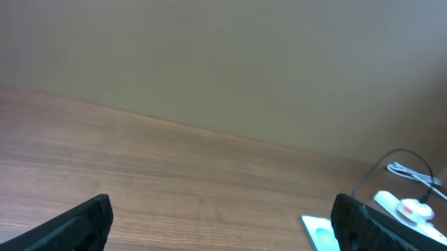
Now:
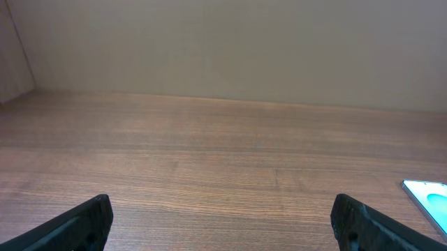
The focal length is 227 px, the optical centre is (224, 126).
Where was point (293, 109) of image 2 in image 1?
[226, 140]
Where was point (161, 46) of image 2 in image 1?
[105, 57]
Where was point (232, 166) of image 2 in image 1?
[158, 192]
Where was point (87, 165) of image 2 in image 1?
out of view
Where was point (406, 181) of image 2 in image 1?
[303, 216]
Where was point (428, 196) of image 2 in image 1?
[316, 230]
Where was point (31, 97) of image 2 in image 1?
out of view
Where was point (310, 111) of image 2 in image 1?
[240, 143]
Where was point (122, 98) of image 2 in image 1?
[48, 102]
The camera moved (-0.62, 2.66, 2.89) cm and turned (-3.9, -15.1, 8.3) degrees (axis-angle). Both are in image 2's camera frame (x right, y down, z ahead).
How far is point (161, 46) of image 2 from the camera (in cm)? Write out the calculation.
Match in image 1: (105, 57)
Lens distortion: small
Without the rotation = (105, 57) rotated by (3.9, 15.1, -8.3) degrees = (163, 60)
Disparity in y = 60 - 46 = 14 px
Pixels from centre = 60 - 126 = -66 px
Depth = (focal length * move down - pixels from centre * move ahead) / disparity = (227 * 2.66 - (-66) * 2.89) / 14 = (603.82 - (-190.74)) / 14 = 794.56 / 14 = 56.8 cm
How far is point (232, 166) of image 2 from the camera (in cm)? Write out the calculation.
Match in image 1: (158, 192)
Lens distortion: small
Without the rotation = (158, 192) rotated by (3.9, 15.1, -8.3) degrees = (228, 178)
Disparity in y = 178 - 166 = 12 px
Pixels from centre = 178 - 126 = 52 px
Depth = (focal length * move down - pixels from centre * move ahead) / disparity = (227 * 2.66 - 52 * 2.89) / 12 = (603.82 - 150.28) / 12 = 453.54 / 12 = 37.8 cm
